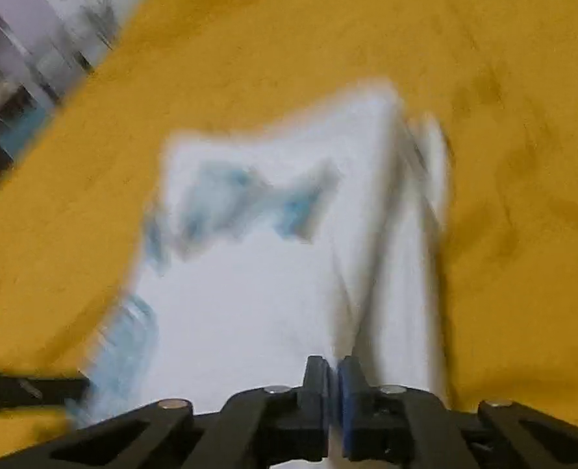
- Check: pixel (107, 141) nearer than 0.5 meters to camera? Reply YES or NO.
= NO.
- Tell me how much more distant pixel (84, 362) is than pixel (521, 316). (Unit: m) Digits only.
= 0.154
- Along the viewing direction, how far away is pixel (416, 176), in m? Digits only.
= 0.276
